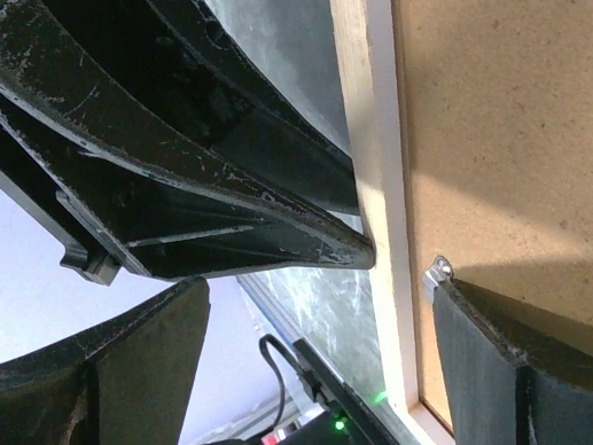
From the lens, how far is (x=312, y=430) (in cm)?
38.2

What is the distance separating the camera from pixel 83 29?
0.459ft

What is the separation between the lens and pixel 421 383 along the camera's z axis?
20.4 centimetres

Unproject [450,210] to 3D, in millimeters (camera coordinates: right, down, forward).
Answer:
(41, -3, 129)

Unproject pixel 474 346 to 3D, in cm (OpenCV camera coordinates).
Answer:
(3.7, 2.6, 10.0)

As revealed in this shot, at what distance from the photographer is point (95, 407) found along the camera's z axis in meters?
0.084

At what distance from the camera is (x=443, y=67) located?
0.355ft

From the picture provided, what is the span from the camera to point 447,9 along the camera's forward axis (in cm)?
10.0

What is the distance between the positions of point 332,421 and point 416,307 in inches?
9.65

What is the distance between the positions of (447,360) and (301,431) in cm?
29.6

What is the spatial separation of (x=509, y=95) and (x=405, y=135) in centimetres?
4.1

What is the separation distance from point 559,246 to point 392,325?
8.9 centimetres

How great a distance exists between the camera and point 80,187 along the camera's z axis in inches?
5.70

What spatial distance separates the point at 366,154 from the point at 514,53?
57mm

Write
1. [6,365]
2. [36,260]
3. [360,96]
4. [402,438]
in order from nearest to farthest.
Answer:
[6,365] < [360,96] < [402,438] < [36,260]

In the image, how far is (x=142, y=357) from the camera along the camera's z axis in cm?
10.2

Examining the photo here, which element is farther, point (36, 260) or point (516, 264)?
point (36, 260)

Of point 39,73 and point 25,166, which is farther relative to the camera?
point 25,166

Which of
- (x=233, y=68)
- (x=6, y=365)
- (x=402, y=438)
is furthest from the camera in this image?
(x=402, y=438)

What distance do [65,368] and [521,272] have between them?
0.095 m

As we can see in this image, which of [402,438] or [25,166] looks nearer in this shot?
[25,166]

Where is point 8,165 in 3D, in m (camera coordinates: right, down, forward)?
(-0.079, -0.016, 0.145)

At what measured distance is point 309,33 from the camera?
17.8 centimetres
